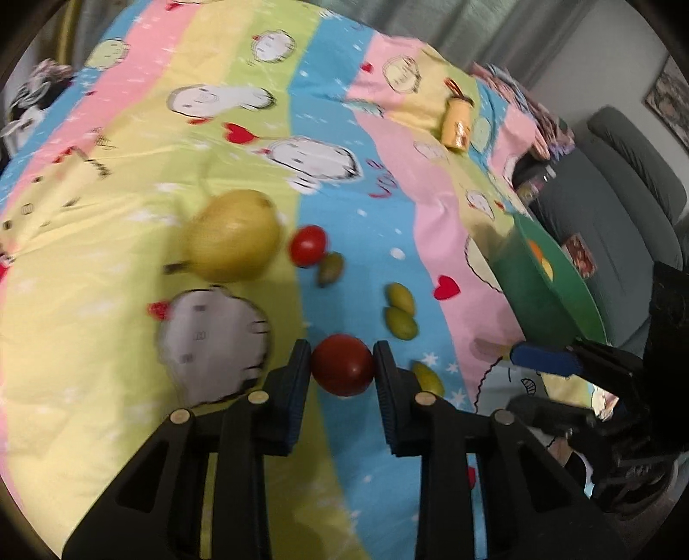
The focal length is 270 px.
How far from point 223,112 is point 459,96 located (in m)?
0.513

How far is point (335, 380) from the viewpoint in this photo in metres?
0.107

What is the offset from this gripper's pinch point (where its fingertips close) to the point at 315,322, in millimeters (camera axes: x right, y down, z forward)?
(-21, -8, 47)

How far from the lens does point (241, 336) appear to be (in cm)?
15.0

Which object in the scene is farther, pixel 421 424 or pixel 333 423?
pixel 333 423

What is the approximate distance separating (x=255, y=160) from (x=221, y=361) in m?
0.180

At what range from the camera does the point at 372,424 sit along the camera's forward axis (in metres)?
0.148

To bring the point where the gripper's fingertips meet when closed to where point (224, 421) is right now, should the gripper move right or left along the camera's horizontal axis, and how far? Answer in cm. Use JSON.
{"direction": "left", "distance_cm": 3.5}

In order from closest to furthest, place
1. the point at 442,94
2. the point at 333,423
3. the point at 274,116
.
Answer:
the point at 333,423 < the point at 274,116 < the point at 442,94

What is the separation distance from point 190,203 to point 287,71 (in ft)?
1.357

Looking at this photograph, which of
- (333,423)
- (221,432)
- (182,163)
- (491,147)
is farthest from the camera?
(491,147)

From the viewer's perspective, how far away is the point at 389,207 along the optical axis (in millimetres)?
242

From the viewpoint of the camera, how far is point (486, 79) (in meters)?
0.567

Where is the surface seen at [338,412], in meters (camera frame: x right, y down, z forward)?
(-0.004, 0.079, 0.146)

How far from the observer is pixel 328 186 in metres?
0.218

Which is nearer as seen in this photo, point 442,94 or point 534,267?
point 534,267

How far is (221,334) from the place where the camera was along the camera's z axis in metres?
0.142

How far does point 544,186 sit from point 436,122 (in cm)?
43.9

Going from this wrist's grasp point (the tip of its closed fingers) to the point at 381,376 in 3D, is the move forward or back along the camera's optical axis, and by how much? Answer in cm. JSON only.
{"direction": "back", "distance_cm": 3.5}

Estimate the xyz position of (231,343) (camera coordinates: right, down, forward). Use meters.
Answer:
(-0.068, 0.037, 0.143)

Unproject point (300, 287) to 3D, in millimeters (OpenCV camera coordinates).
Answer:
(-32, 4, 188)

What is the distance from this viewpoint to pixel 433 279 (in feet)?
0.762

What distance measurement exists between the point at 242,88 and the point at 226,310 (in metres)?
0.392

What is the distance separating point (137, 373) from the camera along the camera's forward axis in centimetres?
8.9

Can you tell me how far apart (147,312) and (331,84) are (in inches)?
20.70

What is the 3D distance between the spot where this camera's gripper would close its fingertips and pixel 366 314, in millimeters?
67

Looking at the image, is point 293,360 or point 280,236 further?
point 280,236
